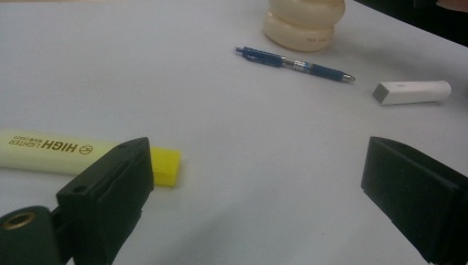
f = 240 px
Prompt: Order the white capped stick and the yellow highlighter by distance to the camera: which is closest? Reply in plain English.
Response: Of the two, the white capped stick and the yellow highlighter, the one nearest the camera is the yellow highlighter.

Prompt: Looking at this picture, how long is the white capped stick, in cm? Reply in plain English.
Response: At its longest, the white capped stick measures roughly 9 cm.

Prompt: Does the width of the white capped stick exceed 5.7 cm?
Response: No

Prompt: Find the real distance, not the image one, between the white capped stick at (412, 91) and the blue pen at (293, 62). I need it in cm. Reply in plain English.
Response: The white capped stick and the blue pen sit about 13 cm from each other.

